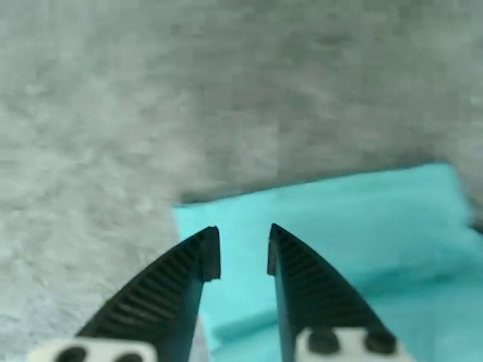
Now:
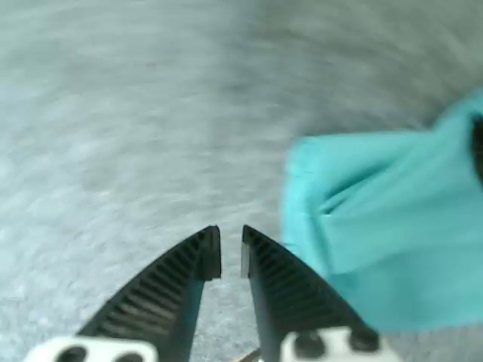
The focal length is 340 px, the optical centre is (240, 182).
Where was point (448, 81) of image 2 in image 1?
hidden
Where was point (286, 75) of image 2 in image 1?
hidden
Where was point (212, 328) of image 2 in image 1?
out of view
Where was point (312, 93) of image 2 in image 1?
hidden
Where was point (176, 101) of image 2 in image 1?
hidden
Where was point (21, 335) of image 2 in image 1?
out of view
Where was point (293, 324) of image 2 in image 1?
on the gripper
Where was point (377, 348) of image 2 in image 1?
on the gripper
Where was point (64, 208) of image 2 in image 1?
out of view
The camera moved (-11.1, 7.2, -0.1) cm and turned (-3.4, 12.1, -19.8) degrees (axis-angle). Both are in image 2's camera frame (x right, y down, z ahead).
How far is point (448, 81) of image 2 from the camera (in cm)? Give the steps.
Same point in image 1: hidden, so can't triangulate
Depth by eye ≈ 16.1 cm
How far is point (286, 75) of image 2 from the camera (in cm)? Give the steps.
Same point in image 1: hidden, so can't triangulate
Depth by eye ≈ 15.6 cm
